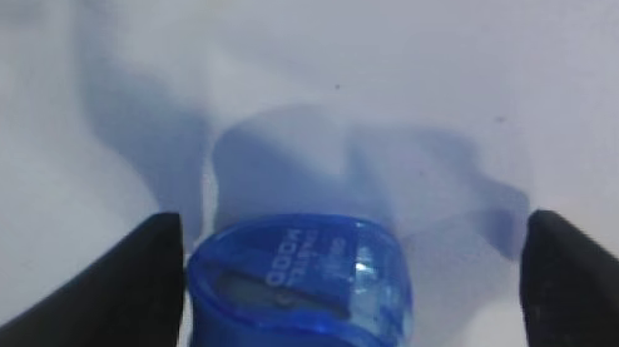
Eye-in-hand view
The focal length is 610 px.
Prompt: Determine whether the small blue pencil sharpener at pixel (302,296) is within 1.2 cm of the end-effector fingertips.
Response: No.

